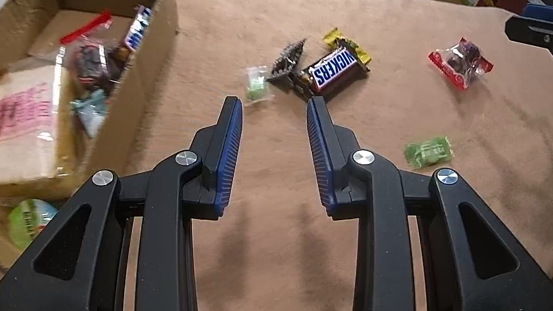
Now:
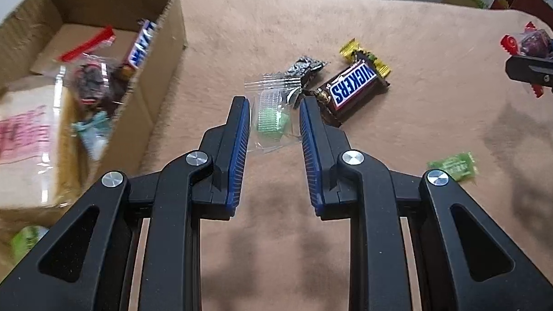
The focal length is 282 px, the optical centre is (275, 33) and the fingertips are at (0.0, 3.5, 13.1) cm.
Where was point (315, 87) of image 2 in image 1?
[299, 70]
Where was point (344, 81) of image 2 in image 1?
[325, 65]
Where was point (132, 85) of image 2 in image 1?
[128, 65]
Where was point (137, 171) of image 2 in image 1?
[131, 150]
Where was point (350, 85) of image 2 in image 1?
[332, 69]
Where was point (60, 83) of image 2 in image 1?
[59, 63]
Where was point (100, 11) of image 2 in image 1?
out of view
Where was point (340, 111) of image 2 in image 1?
[322, 93]
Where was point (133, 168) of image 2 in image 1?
[127, 145]
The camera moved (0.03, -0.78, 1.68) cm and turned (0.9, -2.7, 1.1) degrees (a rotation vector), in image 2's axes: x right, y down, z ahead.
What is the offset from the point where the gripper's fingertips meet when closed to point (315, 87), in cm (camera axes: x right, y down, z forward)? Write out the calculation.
Same point in image 1: (299, 70)
Lens distortion: small
Corrected for the turn = (299, 70) rotated by (-0.9, 2.7, -1.1) degrees = (313, 74)
Disparity in y = 74 - 87 = -13 px
Pixels from centre = 74 - 33 = 41 px
Depth = (focal length * move down - pixels from centre * move ahead) / disparity = (282 * (-0.78) - 41 * 1.68) / (-13) = (-219.96 - 68.88) / (-13) = -288.84 / (-13) = 22.2 cm
Right of the camera ~ 3.3 cm
Down from the camera ~ 4.4 cm
From the fingertips = (right, down, depth) - fingertips = (3.3, 4.4, 22.2) - (0.0, 3.5, 13.1) = (3.3, 0.9, 9.1) cm
Is that point where the fingertips would close? no
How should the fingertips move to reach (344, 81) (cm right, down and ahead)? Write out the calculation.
Same point in image 1: (325, 65)
Lens distortion: too large to triangulate
Estimated depth ~ 21.1 cm
Right of the camera ~ 5.3 cm
Down from the camera ~ 3.8 cm
From the fingertips = (right, down, depth) - fingertips = (5.3, 3.8, 21.1) - (0.0, 3.5, 13.1) = (5.3, 0.3, 8.0) cm
Is that point where the fingertips would close? no
